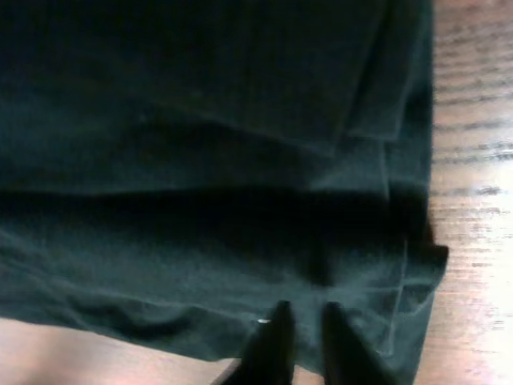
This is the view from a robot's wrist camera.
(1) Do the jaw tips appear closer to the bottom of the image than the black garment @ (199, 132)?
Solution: yes
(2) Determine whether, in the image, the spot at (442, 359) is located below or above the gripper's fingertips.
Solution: below
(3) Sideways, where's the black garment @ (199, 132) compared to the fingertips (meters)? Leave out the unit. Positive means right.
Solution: -0.030
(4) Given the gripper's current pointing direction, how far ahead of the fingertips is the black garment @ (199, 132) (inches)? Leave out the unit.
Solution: 0.9
